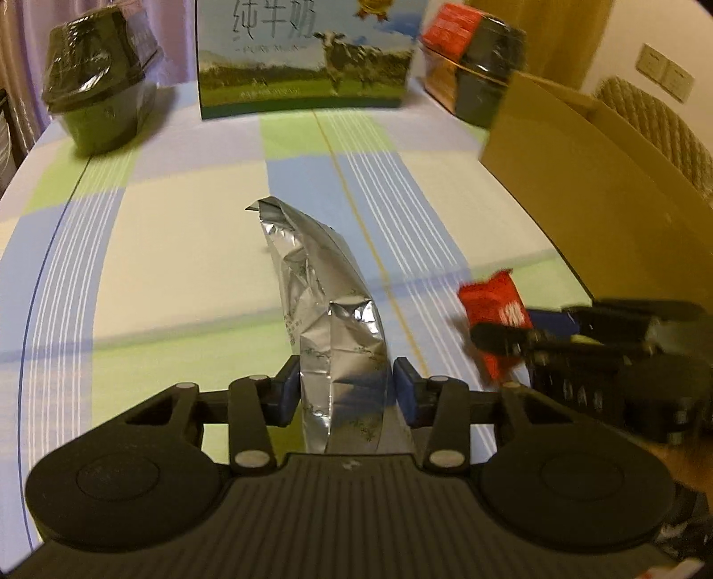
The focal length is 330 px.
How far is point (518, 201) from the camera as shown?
337 mm

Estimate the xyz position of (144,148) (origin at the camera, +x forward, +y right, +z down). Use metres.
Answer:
(0.307, -0.237, -0.155)

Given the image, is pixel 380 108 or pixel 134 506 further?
pixel 380 108

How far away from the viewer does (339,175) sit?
12.31 inches

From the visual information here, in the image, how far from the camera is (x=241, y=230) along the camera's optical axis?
253 millimetres

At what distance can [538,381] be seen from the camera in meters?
0.12

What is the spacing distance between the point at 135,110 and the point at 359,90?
28.7cm

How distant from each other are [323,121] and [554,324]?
34.1 cm

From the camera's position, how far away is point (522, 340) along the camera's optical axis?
0.509 ft

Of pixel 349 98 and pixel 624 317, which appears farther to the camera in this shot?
pixel 349 98

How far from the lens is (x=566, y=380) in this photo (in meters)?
0.11

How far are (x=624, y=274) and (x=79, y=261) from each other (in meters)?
0.47

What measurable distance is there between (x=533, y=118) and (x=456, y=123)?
0.18m

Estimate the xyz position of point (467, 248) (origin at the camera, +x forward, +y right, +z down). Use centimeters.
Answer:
(27.9, 10.3, -3.0)

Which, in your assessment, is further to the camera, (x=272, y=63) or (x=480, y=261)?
(x=272, y=63)

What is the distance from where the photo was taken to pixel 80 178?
0.27 meters

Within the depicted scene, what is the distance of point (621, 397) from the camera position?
8.8 centimetres
